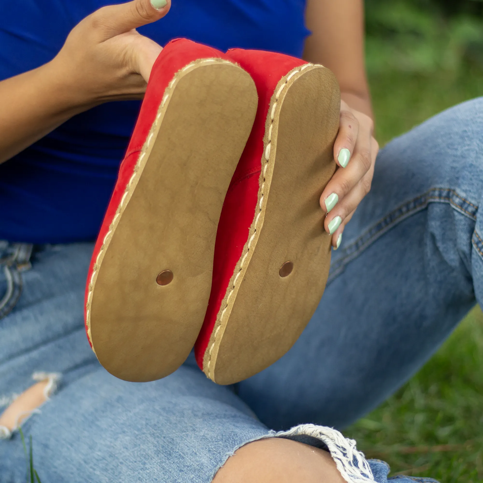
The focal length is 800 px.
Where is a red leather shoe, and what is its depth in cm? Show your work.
Location: (167, 213)
Endpoints: (126, 379), (210, 48)
Apparent span = √((210 - 126)² + (379 - 48)²) = 341 px
True span ≈ 24.5 cm
Depth = focal length · true span / apparent span = 800 · 24.5 / 341 = 57.5 cm
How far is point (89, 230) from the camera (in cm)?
81.8
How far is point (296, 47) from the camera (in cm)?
80.9
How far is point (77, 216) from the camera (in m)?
0.798
